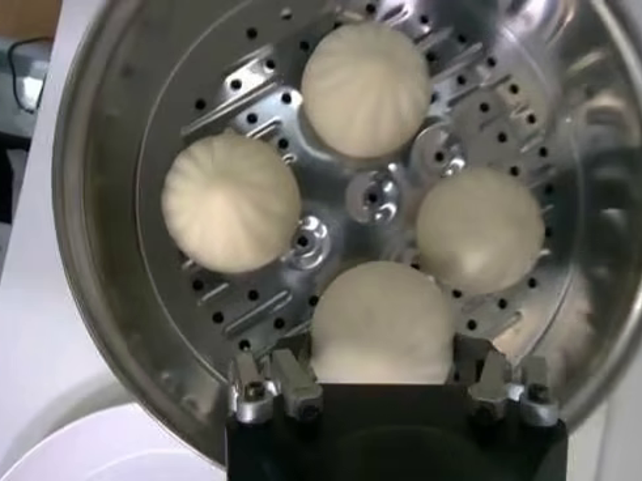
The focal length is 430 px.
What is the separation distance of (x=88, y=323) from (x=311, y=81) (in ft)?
0.529

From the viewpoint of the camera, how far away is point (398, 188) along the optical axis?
267 millimetres

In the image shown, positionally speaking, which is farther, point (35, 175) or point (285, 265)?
point (35, 175)

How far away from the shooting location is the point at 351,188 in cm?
26.8

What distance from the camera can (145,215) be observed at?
0.850 feet

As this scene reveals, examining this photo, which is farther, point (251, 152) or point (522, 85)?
point (522, 85)

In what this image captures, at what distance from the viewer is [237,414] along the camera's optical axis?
0.150 meters

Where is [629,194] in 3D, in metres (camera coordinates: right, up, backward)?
(0.165, 0.025, -0.213)

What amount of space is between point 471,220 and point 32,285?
393mm

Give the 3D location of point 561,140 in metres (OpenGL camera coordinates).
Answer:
(0.155, 0.064, -0.261)

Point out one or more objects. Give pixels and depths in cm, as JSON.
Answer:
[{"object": "steel steamer", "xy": [97, 198], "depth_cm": 21.3}]

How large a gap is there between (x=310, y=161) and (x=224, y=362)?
0.435 ft

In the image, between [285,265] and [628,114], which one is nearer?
[628,114]

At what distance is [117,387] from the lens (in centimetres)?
41.0

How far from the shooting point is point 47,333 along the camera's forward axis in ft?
1.348

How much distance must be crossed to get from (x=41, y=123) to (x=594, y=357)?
475mm

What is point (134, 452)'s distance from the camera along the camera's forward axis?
40.0 cm

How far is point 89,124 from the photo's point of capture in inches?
8.04
